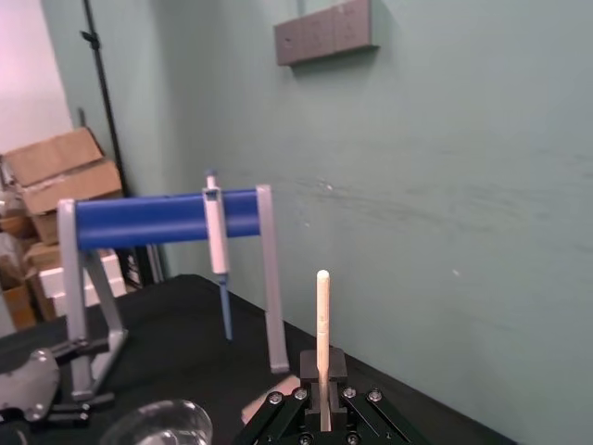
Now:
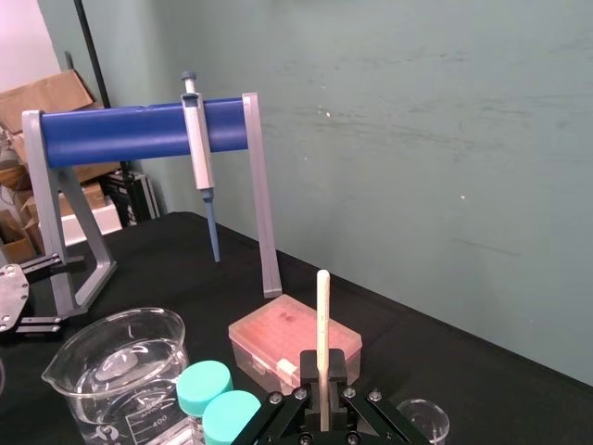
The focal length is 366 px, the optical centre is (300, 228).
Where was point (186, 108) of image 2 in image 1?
[207, 202]
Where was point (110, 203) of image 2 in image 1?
[112, 253]
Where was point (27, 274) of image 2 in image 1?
[57, 358]
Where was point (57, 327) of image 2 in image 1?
[86, 415]
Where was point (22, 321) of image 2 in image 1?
[53, 408]
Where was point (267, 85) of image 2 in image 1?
[272, 157]
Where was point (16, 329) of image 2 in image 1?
[47, 417]
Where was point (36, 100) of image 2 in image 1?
[49, 155]
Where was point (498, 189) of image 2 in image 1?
[489, 267]
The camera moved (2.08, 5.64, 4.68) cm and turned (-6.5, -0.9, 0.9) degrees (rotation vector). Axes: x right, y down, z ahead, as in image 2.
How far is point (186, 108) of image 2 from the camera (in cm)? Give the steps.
Match in image 1: (207, 202)
Lens distortion: small
With the camera's turn undone = (207, 202) rotated by (6.5, 0.9, -0.9) degrees = (211, 161)
Parallax in y = 161 - 108 = 53 px
Pixels from centre = 161 - 228 = -67 px
Depth = (focal length * move down - pixels from centre * move ahead) / parallax = (366 * 5.64 - (-67) * 4.68) / 53 = (2064.24 - (-313.56)) / 53 = 2377.8 / 53 = 44.9 cm
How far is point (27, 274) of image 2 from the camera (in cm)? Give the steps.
Match in image 1: (57, 358)
Lens distortion: small
With the camera's turn undone = (57, 358) rotated by (6.5, 0.9, -0.9) degrees = (75, 315)
Parallax in x = 75 - 27 = 48 px
Pixels from centre = 75 - 300 = -225 px
Depth = (focal length * move right - pixels from centre * move ahead) / parallax = (366 * 2.08 - (-225) * 4.68) / 48 = (761.28 - (-1053)) / 48 = 1814.28 / 48 = 37.8 cm
